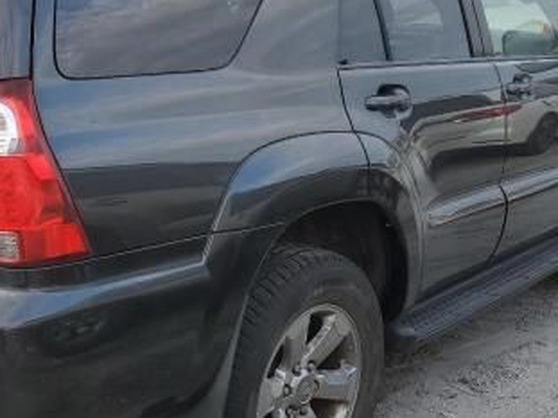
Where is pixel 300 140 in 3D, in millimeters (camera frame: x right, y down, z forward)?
(56, -184, 2481)

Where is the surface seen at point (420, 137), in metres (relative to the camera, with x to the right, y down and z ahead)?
(0.45, -0.23, 3.01)

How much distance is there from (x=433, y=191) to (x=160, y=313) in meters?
1.28

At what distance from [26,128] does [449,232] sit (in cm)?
177

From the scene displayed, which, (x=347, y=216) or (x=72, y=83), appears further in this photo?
(x=347, y=216)

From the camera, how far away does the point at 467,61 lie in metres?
3.35

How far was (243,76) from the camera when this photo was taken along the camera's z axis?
7.76 feet

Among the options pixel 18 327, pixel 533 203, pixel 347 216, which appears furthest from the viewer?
pixel 533 203

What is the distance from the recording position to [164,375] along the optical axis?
2.19 m

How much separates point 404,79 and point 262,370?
1076 mm

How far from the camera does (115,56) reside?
2075 mm

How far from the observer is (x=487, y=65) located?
136 inches

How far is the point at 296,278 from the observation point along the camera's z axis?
2515 mm

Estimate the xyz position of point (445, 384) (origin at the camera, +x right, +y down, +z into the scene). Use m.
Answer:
(0.66, 0.70, 3.74)

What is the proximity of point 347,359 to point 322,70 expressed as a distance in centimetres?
89

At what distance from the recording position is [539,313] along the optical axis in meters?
4.60

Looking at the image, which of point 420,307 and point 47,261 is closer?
point 47,261

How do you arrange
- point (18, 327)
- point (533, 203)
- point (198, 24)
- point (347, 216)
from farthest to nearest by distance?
point (533, 203)
point (347, 216)
point (198, 24)
point (18, 327)

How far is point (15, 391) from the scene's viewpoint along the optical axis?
75.6 inches

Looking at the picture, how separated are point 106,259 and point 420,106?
53.9 inches

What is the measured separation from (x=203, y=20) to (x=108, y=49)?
329mm

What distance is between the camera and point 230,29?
2368mm

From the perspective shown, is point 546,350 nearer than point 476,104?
No
